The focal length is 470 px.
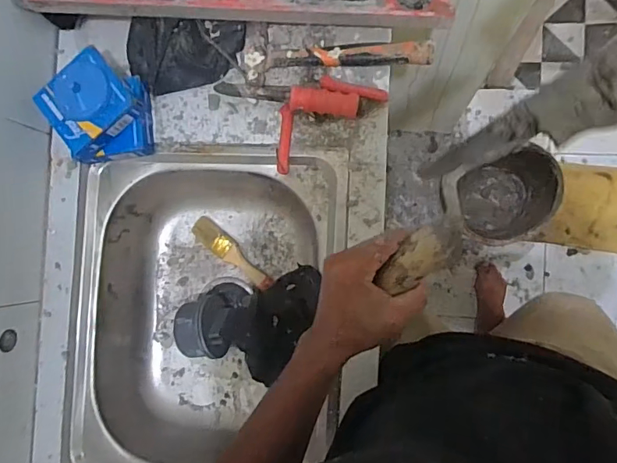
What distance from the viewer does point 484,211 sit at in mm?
1444

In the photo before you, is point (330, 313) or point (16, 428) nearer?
point (330, 313)

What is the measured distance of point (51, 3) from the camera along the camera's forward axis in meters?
0.625

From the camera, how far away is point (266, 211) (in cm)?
78.6

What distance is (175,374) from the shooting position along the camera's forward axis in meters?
0.789

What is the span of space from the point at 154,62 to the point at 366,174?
1.095 ft

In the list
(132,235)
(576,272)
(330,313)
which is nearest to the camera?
(330,313)

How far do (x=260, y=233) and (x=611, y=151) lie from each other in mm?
1146

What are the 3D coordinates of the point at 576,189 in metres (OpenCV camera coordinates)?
(0.782, -0.123, 1.378)

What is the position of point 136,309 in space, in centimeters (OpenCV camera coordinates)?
(-28.8, 13.0, 78.1)

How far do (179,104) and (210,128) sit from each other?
5.9cm

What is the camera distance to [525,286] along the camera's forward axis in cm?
140.5

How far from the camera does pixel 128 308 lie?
0.772 meters

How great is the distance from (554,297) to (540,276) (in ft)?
1.782

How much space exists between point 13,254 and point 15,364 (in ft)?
0.639

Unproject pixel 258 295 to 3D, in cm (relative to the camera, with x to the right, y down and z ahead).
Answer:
(-7.0, 8.9, 65.2)

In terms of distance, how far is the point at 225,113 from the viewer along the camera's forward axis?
673mm

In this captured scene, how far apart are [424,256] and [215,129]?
398mm

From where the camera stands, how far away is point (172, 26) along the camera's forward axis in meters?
0.647

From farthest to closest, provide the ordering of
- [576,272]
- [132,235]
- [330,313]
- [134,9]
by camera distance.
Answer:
1. [576,272]
2. [132,235]
3. [134,9]
4. [330,313]

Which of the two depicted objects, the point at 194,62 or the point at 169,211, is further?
the point at 169,211

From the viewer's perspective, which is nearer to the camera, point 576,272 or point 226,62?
point 226,62

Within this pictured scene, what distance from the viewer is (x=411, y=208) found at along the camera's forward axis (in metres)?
1.464
